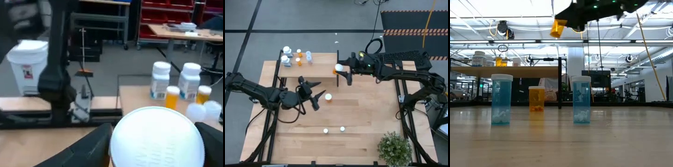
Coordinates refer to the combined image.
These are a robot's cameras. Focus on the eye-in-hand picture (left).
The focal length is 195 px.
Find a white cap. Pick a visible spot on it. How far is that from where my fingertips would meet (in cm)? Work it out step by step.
Where the fingertips would meet: at (152, 130), depth ≈ 10.9 cm
White cap: at (157, 145), depth ≈ 9.2 cm
Forward = object depth − fingertip depth = 9.2 − 10.9 = -1.7 cm
Right of the fingertips ≈ 0.1 cm
Down from the fingertips ≈ 0.4 cm
Straight-line distance = √(forward² + right² + down²) = √((-1.7)² + 0.1² + 0.4²) = 1.7 cm
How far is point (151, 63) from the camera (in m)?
3.672
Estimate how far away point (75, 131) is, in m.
0.566
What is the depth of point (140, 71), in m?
3.266
